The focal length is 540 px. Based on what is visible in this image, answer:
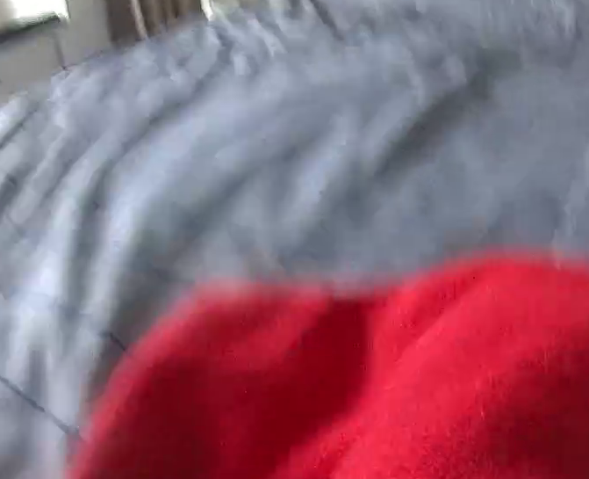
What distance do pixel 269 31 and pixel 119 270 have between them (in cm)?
78.5

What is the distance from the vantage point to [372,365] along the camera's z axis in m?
0.166

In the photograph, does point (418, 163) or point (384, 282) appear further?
point (418, 163)

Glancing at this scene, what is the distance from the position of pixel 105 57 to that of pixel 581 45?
2.817 feet

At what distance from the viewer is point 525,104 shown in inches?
20.38

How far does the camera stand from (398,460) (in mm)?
82

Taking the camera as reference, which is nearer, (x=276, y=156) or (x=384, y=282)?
(x=384, y=282)

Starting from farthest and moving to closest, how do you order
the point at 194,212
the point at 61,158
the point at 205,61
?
the point at 205,61 → the point at 61,158 → the point at 194,212

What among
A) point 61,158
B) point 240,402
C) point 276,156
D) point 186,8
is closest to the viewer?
point 240,402

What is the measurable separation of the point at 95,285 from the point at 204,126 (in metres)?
0.257

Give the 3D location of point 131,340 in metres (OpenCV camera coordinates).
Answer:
(-0.082, 0.046, 0.257)

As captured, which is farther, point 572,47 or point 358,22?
point 358,22

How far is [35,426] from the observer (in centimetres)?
22.3

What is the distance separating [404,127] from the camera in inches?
17.53

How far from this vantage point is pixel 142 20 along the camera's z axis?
2.103m

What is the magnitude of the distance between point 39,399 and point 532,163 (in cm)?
36.5

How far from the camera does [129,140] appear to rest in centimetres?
52.4

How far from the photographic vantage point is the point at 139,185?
1.365 ft

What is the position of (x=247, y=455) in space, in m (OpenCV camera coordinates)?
(-0.015, 0.061, 0.147)

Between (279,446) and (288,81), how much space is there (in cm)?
55.4

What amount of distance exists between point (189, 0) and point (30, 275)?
2193 mm

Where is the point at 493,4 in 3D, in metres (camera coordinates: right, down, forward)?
(0.397, -0.535, 1.048)

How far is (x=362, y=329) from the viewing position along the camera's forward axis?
180mm
